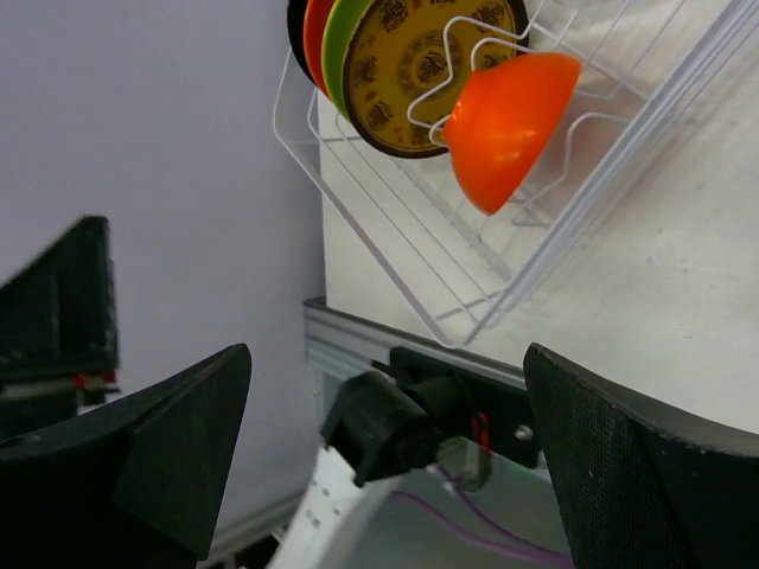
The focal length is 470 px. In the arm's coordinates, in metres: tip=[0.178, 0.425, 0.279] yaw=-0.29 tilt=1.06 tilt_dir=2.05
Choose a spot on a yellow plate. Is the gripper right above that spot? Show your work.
Yellow plate: at (396, 62)
Where the gripper would land: (688, 270)
Offset right in the image ≈ -0.174 m
Offset up in the image ≈ 0.146 m
Image right, in the arm's axes = (cos(yaw), sin(yaw)) = (cos(-0.29), sin(-0.29)) = (0.958, -0.286)
Image up, in the arm's axes = (-sin(yaw), cos(yaw)) = (0.286, 0.958)
Move = offset right * image right + offset up * image up = -0.174 * (0.958, -0.286) + 0.146 * (0.286, 0.958) = (-0.125, 0.190) m
Target = tip + move = (0.178, 0.425) + (-0.125, 0.190) = (0.053, 0.615) m
Length of the move = sqrt((-0.125)^2 + 0.190^2) = 0.227 m
Lined up (within 0.02 m)? 0.227 >= 0.02, so no
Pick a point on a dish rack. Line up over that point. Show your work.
Dish rack: at (465, 266)
Where the gripper would land: (688, 270)
Offset right in the image ≈ -0.191 m
Offset up in the image ≈ -0.018 m
Image right, in the arm's axes = (cos(yaw), sin(yaw)) = (cos(-0.29), sin(-0.29)) = (0.958, -0.286)
Image up, in the arm's axes = (-sin(yaw), cos(yaw)) = (0.286, 0.958)
Move = offset right * image right + offset up * image up = -0.191 * (0.958, -0.286) + (-0.018) * (0.286, 0.958) = (-0.188, 0.037) m
Target = tip + move = (0.178, 0.425) + (-0.188, 0.037) = (-0.010, 0.462) m
Length of the move = sqrt((-0.188)^2 + 0.037^2) = 0.192 m
Lined up before the move (within 0.02 m)? 0.192 >= 0.02, so no
